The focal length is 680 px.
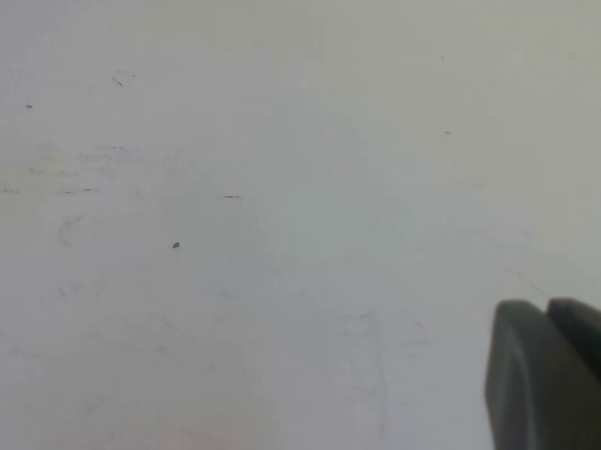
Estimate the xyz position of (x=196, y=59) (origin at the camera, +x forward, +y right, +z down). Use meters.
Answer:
(0.480, -0.073, -0.117)

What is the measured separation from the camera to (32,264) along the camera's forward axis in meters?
0.337

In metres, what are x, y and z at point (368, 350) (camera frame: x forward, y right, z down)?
(0.295, 0.029, 0.054)

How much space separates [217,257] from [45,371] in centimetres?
9.7

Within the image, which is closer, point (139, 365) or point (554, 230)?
point (139, 365)

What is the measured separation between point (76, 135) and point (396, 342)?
0.785 feet

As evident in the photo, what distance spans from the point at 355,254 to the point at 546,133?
0.160 m

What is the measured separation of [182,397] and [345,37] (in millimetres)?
320

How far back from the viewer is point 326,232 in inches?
13.99

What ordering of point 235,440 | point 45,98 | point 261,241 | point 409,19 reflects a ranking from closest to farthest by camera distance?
point 235,440, point 261,241, point 45,98, point 409,19

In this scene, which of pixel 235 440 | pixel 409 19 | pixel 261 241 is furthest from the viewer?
pixel 409 19

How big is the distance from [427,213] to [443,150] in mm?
60

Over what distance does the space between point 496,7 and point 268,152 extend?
0.252 meters

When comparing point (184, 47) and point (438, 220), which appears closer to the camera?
point (438, 220)

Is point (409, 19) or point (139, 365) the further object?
point (409, 19)

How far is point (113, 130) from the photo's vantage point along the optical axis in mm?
420

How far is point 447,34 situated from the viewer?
1.671 ft

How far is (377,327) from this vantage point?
1.000ft

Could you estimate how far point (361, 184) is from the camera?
0.385m

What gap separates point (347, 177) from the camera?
39.0 centimetres

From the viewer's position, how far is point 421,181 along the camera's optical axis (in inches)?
15.28

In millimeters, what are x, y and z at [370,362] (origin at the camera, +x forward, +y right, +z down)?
(290, 29, 58)

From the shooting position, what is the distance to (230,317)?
0.310 metres
